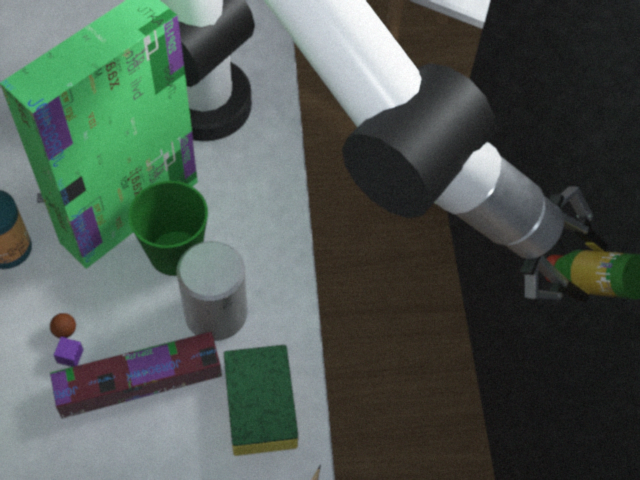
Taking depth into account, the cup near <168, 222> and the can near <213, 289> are 17.6cm apart.
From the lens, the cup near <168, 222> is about 118.1cm away.
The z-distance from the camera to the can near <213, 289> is 103.8cm.
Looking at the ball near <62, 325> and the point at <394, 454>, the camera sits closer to the ball near <62, 325>.
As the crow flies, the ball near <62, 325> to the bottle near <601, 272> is 59.0cm.
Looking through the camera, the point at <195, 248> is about 106.3cm away.
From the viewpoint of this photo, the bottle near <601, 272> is 96.1cm away.
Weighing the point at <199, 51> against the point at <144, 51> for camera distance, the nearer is the point at <144, 51>.
